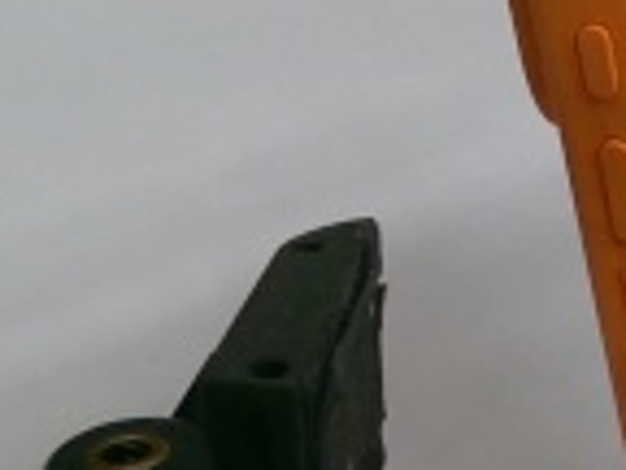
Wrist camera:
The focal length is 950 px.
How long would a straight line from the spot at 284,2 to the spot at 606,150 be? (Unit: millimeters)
264 mm.
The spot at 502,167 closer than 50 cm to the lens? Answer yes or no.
Yes.
